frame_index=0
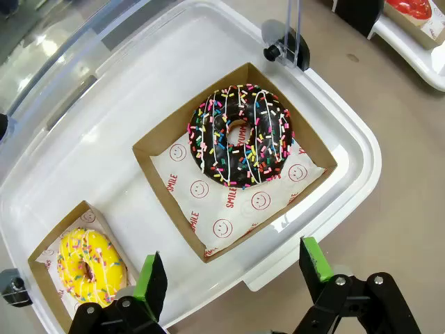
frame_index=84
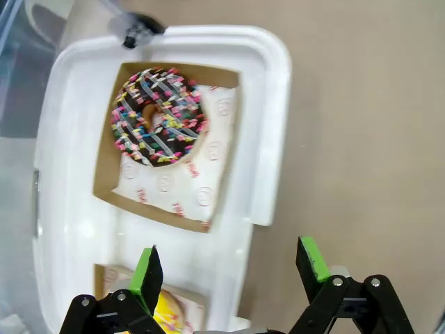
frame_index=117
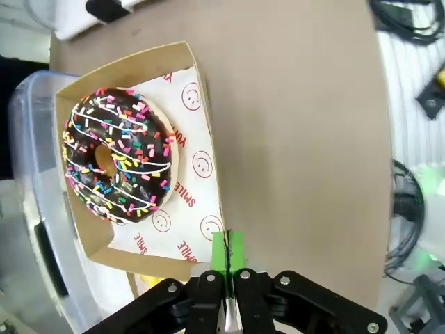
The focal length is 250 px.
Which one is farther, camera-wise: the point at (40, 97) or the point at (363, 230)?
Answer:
point at (363, 230)
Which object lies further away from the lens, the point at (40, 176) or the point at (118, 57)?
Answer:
point at (118, 57)
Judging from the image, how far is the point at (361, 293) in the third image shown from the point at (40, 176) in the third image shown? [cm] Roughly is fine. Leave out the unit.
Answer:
47
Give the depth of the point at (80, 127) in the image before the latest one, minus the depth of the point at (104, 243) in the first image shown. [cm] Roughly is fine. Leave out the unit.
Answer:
5
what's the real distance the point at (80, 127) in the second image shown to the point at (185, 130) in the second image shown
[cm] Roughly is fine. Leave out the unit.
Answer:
16
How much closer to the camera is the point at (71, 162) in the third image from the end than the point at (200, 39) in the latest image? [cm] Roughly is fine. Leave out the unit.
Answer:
5
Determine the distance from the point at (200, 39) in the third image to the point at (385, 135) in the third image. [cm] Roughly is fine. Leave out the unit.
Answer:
29
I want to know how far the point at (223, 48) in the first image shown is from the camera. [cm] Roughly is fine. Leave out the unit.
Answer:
26
